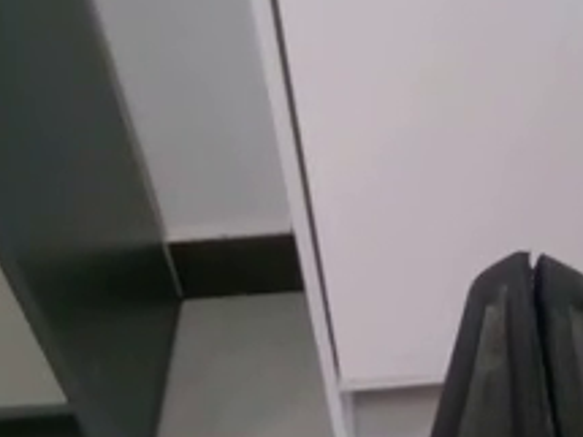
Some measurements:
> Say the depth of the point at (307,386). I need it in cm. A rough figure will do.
approximately 80 cm
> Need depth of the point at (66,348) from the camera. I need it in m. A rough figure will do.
approximately 0.64 m
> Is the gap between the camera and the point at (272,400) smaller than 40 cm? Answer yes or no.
no
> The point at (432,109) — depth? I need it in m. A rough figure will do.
approximately 0.50 m
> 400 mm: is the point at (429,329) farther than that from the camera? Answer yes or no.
yes
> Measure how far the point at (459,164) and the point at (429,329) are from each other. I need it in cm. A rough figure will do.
approximately 13 cm
